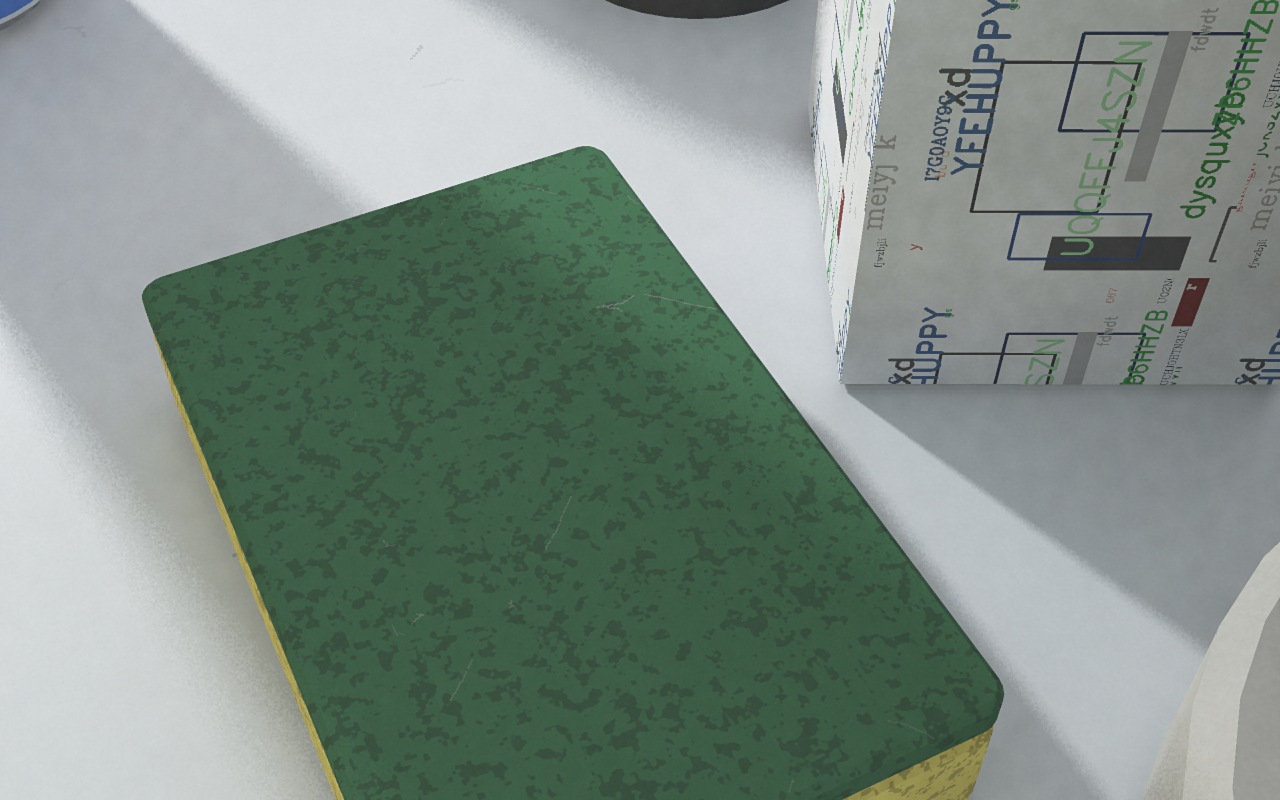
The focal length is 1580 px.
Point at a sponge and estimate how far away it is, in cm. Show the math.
Position in the image: (553, 516)
Edges: (277, 654), (816, 436)
Span in the image = √((816 - 277)² + (654 - 436)²) = 581 px
Actual span ≈ 7.4 cm
Depth = focal length · actual span / span in the image = 1580 · 7.4 / 581 = 20.1 cm
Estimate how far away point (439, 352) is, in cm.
21.8
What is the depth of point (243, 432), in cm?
20.8
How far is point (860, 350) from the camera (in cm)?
24.1
